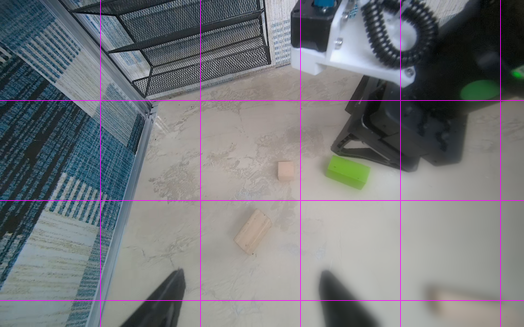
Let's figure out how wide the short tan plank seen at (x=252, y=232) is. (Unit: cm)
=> 3.4 centimetres
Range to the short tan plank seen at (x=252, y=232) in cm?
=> 28.6 centimetres
